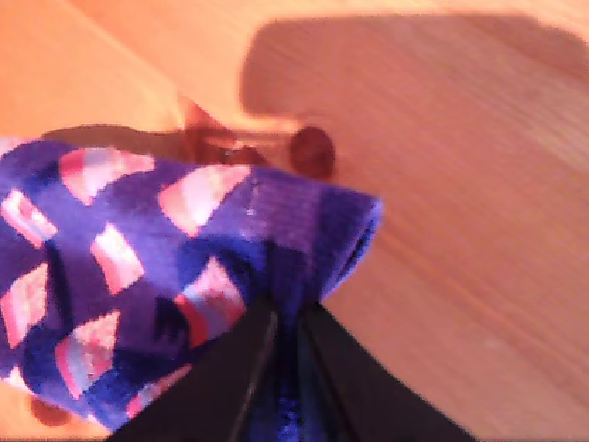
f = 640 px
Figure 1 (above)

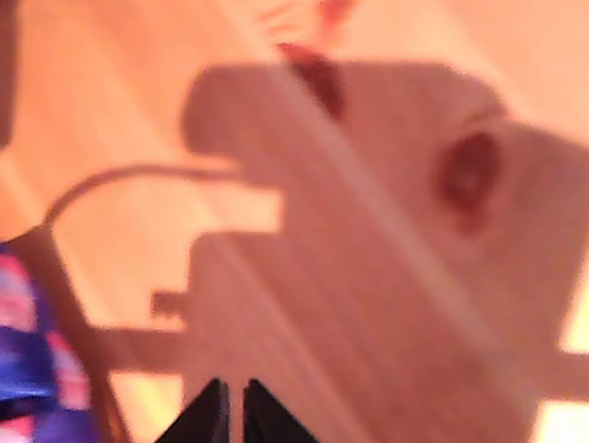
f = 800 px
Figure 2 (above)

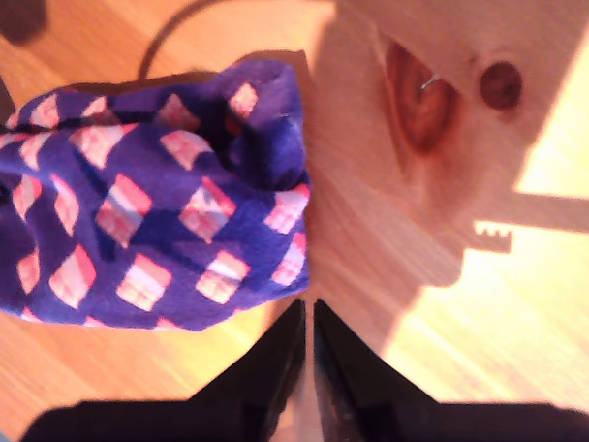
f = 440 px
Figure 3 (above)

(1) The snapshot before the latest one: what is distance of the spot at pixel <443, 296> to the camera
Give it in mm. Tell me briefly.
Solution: I'd say 240 millimeters.
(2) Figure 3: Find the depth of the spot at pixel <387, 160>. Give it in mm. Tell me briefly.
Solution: Approximately 168 millimeters.
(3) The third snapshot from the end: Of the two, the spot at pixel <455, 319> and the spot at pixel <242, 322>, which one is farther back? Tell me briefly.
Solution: The spot at pixel <455, 319>, I'd say.
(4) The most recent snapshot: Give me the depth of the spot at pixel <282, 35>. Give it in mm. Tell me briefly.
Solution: 163 millimeters or so.
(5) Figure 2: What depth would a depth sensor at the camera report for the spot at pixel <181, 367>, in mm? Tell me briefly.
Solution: Approximately 246 millimeters.
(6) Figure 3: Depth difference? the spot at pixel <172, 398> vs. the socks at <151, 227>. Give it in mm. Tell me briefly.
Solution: Around 75 millimeters, I think.
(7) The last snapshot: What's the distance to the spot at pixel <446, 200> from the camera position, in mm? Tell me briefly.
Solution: Depth: 167 millimeters.
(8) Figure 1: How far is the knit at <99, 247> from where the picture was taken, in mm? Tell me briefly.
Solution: Estimated at 172 millimeters.
